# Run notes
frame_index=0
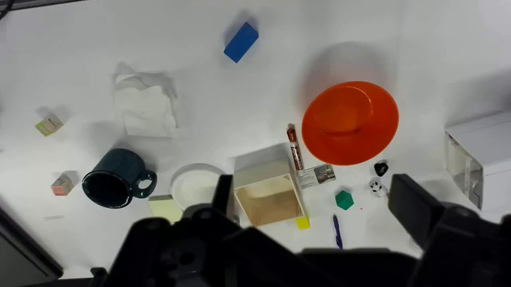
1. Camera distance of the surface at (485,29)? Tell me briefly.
Close to 0.495 meters.
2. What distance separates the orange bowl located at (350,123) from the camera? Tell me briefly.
0.595 meters, roughly.
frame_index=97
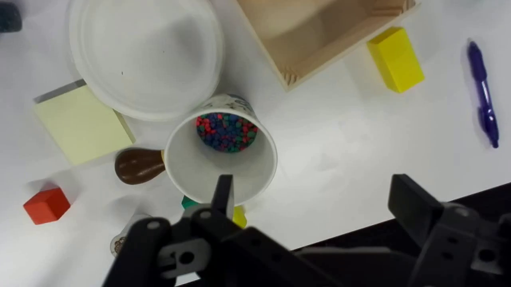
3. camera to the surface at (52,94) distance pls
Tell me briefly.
The surface at (52,94) sits about 0.312 meters away.
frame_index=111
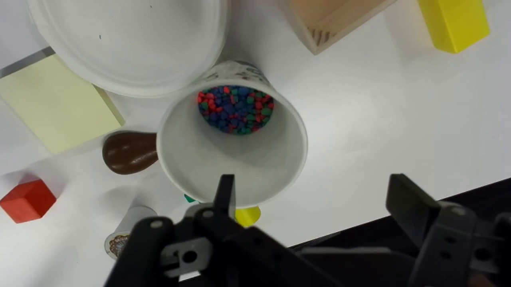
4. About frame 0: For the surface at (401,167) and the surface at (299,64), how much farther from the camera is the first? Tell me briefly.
The surface at (401,167) is farther by 0.124 meters.
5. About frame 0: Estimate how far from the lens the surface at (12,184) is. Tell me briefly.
That's 0.732 meters.
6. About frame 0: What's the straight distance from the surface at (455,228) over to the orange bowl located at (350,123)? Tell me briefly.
approx 0.515 meters
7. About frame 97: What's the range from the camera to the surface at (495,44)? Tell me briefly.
Approximately 0.308 meters.
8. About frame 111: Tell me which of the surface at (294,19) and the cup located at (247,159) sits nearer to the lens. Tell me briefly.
The surface at (294,19) is nearer the lens.
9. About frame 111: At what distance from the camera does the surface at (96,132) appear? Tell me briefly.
I'd estimate 0.270 meters.
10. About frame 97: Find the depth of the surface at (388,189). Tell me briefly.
The surface at (388,189) sits about 0.380 meters away.
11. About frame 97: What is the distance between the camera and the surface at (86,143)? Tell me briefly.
I'd say 0.325 meters.
